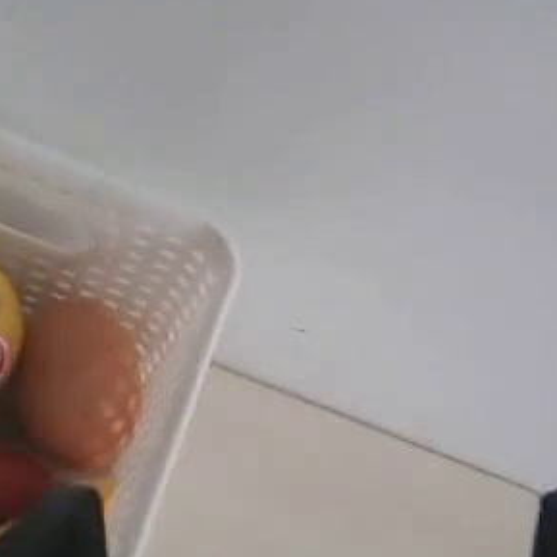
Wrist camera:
Operator: To grasp the egg at column 81, row 376, what opening width is needed in mm?
Robot: 39 millimeters
Operator: Tell me how long the egg at column 81, row 376 is, end to end. Use mm.
Robot: 59 millimeters
Operator: What's the depth to the egg at column 81, row 376 in mm?
Robot: 309 millimeters
